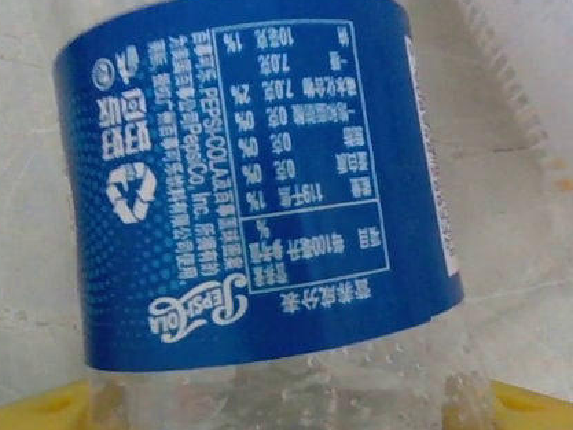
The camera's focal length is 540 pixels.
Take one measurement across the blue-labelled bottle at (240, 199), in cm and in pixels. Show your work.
True size ~ 4.9 cm
Edges: (77, 224), (436, 170)
Apparent size = sqrt((436 - 77)**2 + (224 - 170)**2) = 363 px
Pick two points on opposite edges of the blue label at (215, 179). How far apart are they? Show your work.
True size ~ 4.8 cm
Edges: (76, 203), (429, 144)
Apparent size = sqrt((429 - 76)**2 + (203 - 144)**2) = 358 px
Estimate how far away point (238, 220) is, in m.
0.06
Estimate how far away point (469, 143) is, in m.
0.12
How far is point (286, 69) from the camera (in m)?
0.06
